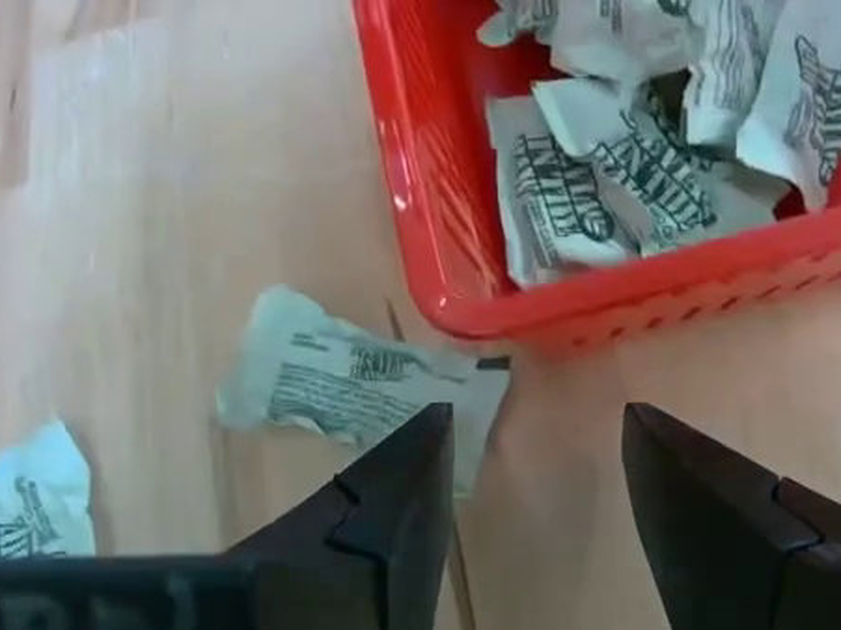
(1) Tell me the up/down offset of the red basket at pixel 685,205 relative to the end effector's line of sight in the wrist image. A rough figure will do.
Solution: Up 4 centimeters
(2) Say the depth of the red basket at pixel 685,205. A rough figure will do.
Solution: 12 centimeters
